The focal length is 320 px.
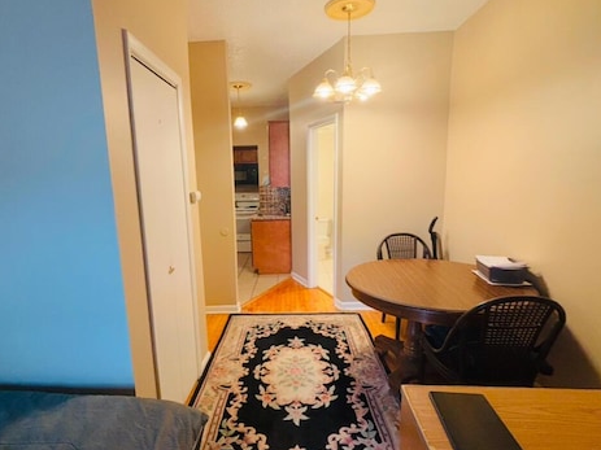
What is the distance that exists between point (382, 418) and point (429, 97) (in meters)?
2.82

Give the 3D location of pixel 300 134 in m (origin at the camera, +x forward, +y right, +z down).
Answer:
(4.21, -0.03, -1.15)

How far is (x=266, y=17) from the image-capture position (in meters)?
2.75

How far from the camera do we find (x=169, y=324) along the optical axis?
1.75 metres

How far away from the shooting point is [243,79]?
441 centimetres

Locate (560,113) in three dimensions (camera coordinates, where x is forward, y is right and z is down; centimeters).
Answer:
(196, 144, -62)

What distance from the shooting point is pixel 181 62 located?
2115mm

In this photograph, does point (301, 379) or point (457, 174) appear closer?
point (301, 379)

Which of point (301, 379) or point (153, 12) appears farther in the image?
point (301, 379)

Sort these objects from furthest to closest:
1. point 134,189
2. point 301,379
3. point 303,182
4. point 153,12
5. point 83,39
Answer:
point 303,182
point 301,379
point 153,12
point 134,189
point 83,39

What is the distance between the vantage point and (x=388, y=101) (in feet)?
10.7

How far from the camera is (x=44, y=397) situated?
3.66ft

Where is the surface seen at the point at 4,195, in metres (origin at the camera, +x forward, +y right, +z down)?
(1.14, -1.11, -0.11)

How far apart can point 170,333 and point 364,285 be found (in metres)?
1.20

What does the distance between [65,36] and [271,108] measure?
5386 mm

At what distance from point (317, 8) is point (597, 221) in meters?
2.33

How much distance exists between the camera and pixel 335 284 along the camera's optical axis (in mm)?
3664

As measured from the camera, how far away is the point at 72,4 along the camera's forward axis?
1.08m

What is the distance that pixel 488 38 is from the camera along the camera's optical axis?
2.67 meters

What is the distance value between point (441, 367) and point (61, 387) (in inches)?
70.0

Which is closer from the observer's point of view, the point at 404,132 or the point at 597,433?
the point at 597,433

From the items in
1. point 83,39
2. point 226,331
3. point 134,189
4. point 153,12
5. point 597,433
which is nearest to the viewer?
point 597,433

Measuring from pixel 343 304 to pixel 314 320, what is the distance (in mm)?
484
